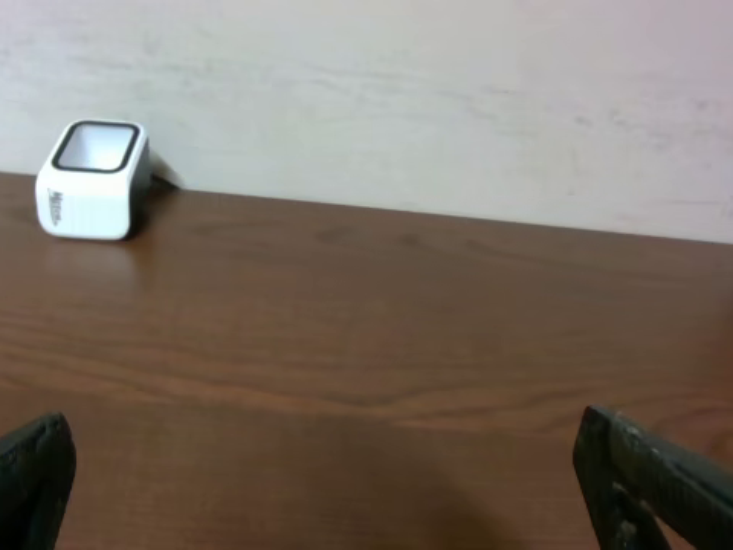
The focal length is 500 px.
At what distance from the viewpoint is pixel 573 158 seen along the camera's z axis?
0.584 metres

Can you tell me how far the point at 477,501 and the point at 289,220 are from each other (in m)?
0.358

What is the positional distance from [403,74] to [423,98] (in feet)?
0.112

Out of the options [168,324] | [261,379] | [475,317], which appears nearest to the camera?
[261,379]

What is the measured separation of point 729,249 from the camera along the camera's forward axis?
639mm

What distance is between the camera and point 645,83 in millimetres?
547

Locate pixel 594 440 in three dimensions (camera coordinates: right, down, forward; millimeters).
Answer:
(40, 30, 92)

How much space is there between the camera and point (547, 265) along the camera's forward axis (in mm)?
539

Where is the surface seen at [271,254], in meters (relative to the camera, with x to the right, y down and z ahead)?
(-0.094, -0.020, 0.480)

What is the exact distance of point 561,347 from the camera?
1.365ft

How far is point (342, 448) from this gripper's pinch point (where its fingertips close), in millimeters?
214

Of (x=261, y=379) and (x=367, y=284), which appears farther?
(x=367, y=284)

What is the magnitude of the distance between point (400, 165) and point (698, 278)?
33.8cm

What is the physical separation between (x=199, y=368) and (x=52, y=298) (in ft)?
0.493

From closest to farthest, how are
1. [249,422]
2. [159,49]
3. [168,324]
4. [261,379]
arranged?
1. [249,422]
2. [261,379]
3. [168,324]
4. [159,49]

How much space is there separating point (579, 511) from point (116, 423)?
0.271 metres

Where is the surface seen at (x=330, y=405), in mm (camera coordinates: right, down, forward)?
(-24, 86, 325)

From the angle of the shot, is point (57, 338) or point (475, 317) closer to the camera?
point (57, 338)

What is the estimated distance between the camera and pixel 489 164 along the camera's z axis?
1.919 feet

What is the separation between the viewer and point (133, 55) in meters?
0.509

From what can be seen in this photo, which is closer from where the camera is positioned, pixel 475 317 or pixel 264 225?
pixel 475 317

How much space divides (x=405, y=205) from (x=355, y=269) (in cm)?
16.3

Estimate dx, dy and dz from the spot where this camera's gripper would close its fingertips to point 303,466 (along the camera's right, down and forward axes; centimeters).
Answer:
(-2.7, 7.5, 18.7)

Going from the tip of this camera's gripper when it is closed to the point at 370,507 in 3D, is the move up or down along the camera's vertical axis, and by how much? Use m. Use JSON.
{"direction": "down", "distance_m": 0.090}

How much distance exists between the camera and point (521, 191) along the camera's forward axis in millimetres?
604

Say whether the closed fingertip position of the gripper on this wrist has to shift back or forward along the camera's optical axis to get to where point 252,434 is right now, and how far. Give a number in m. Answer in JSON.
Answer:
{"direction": "forward", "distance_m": 0.200}

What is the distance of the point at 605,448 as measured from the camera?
89 mm
